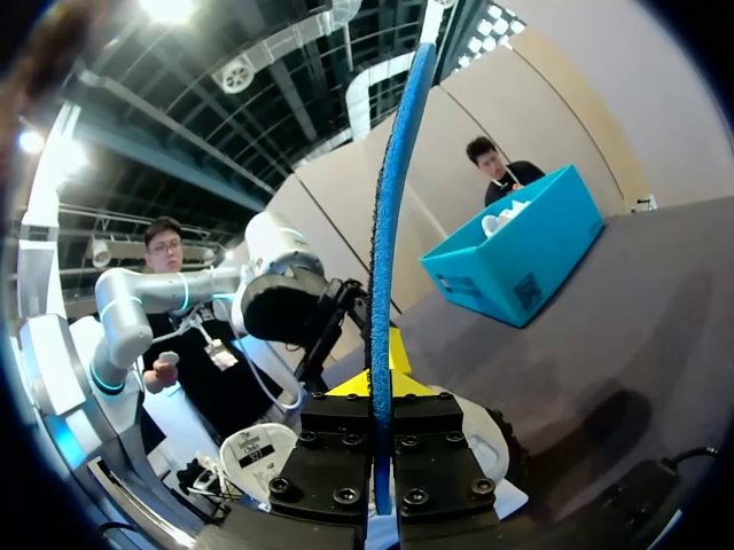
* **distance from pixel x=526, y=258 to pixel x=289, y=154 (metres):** 6.15
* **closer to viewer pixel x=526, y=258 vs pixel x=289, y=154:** pixel x=526, y=258
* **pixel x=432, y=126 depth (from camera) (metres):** 1.61
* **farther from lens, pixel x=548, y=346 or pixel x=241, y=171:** pixel x=241, y=171
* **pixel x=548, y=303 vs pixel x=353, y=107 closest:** pixel x=548, y=303
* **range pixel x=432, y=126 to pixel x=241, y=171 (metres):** 4.87
